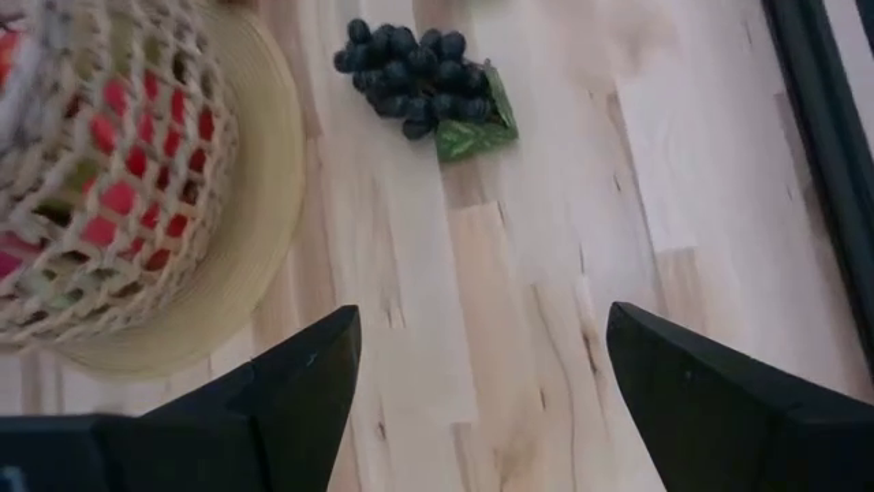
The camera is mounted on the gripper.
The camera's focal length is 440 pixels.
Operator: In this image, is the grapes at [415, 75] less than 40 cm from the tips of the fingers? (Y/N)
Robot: Y
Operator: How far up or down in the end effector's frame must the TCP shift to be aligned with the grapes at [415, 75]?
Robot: up by 6.0 cm
